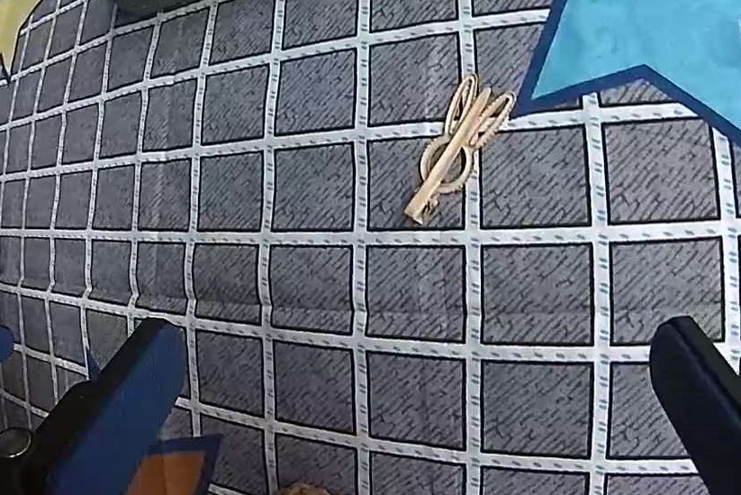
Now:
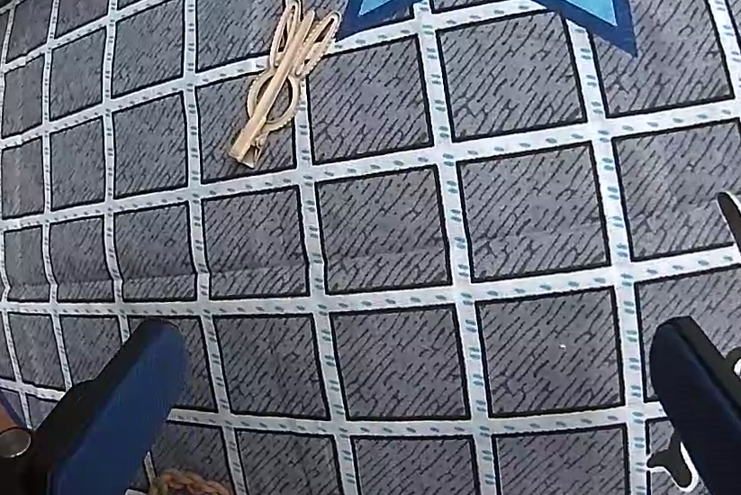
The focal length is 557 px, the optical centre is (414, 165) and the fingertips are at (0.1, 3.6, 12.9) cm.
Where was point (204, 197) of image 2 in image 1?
[370, 244]
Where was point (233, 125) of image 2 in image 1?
[404, 182]
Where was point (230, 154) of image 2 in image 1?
[403, 210]
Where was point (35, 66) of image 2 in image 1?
[186, 88]
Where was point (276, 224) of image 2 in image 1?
[440, 277]
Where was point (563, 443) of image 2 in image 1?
[662, 484]
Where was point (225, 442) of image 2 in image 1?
[358, 462]
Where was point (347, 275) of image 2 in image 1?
[501, 329]
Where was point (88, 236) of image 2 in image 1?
[240, 262]
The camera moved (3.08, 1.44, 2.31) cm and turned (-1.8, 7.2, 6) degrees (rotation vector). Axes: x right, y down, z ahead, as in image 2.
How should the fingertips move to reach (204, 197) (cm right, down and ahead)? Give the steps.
Same point in image 1: (370, 244)
Lens distortion: too large to triangulate
Depth by eye ≈ 17.4 cm
Right of the camera ≈ -6.9 cm
Down from the camera ≈ 1.1 cm
Offset = (right, down, depth) - fingertips = (-6.9, 1.1, 17.4) - (0.1, 3.6, 12.9) = (-7.0, -2.5, 4.5) cm
Between the fingers? no
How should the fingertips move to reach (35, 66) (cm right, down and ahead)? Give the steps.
Same point in image 1: (186, 88)
Lens distortion: too large to triangulate
Depth by eye ≈ 21.0 cm
Right of the camera ≈ -17.4 cm
Down from the camera ≈ -4.6 cm
Offset = (right, down, depth) - fingertips = (-17.4, -4.6, 21.0) - (0.1, 3.6, 12.9) = (-17.5, -8.2, 8.1) cm
Between the fingers? no
